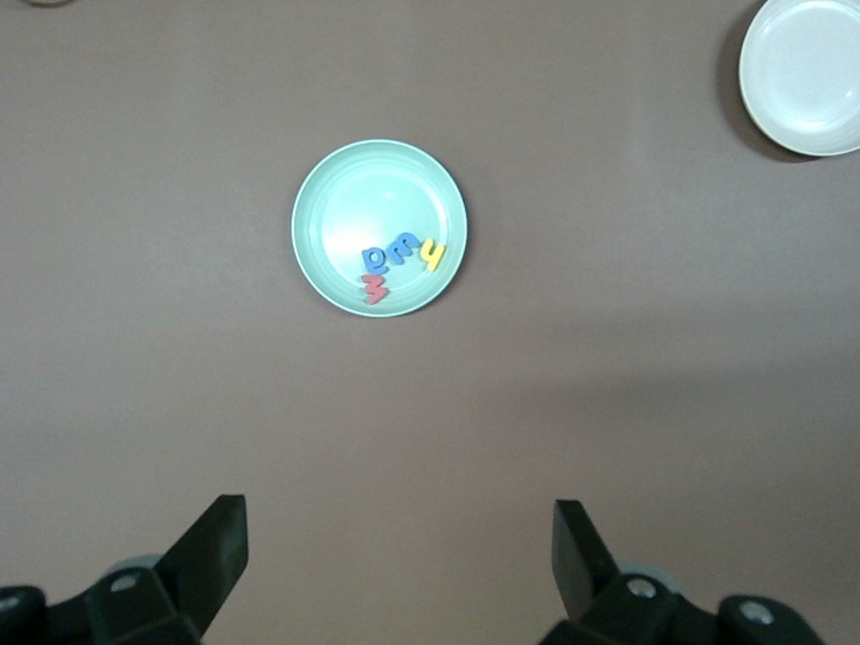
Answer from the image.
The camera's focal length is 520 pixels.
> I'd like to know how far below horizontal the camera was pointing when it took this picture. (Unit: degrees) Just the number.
85
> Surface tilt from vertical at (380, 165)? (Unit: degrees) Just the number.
65
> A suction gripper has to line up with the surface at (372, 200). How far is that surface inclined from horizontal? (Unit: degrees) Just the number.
1
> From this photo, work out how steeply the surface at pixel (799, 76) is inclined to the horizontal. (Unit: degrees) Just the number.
0
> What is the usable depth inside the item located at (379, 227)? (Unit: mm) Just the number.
20
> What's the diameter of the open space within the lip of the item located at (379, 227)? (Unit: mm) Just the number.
187
